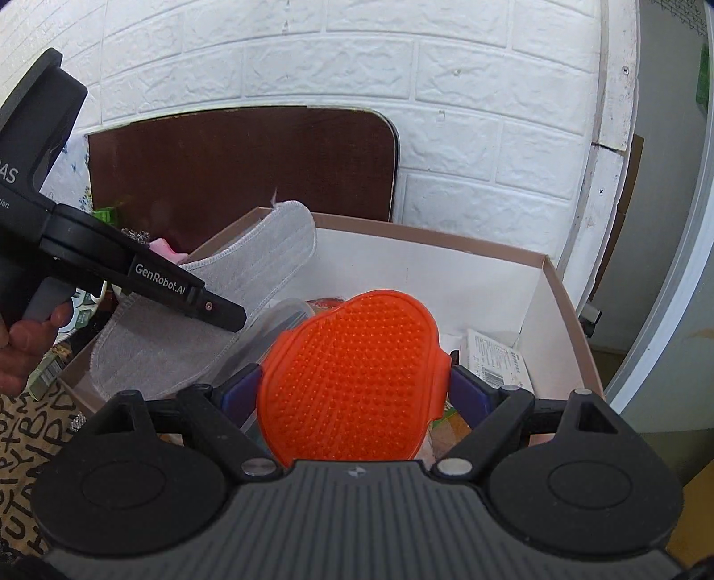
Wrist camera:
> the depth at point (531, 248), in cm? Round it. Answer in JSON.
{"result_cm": 34}
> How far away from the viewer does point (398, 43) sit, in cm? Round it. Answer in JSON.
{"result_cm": 26}
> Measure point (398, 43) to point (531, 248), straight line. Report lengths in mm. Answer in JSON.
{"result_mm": 268}
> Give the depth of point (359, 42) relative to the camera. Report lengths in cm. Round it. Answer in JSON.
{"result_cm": 27}
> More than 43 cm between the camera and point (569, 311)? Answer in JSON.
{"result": false}
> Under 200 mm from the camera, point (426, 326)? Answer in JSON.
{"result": true}
